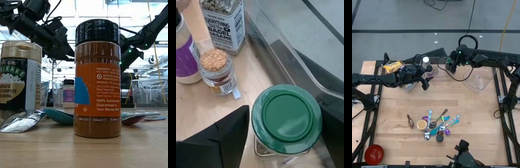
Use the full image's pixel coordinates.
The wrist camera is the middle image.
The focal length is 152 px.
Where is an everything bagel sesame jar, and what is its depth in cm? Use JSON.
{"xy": [223, 23], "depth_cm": 18.9}
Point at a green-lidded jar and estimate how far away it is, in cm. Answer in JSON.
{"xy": [286, 116], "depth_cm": 8.8}
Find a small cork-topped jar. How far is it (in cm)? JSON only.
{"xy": [215, 70], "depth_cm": 17.2}
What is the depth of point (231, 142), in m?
0.070
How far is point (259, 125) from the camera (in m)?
0.087
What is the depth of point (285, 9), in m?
1.677
